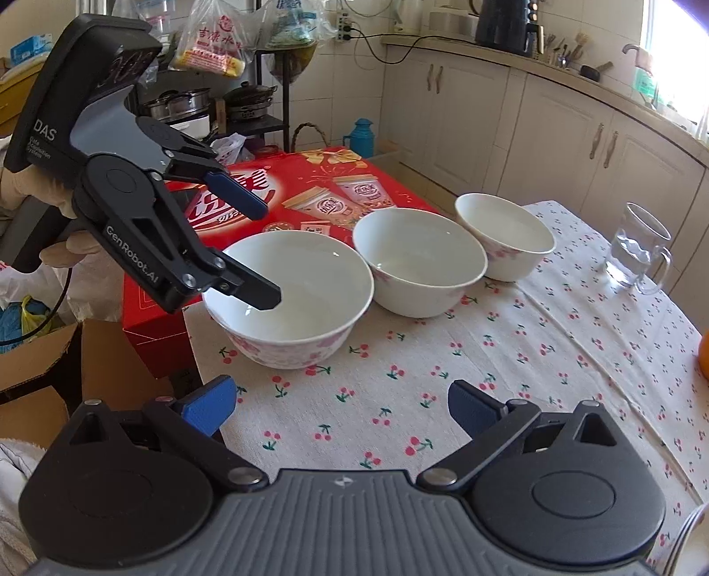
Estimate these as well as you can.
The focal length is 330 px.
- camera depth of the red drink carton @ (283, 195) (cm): 45.9
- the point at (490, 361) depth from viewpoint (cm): 24.0
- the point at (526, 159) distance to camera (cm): 104.9
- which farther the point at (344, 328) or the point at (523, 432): point at (344, 328)
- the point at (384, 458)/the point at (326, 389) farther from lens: point at (326, 389)
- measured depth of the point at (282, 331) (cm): 23.5
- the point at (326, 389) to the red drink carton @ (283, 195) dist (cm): 33.4
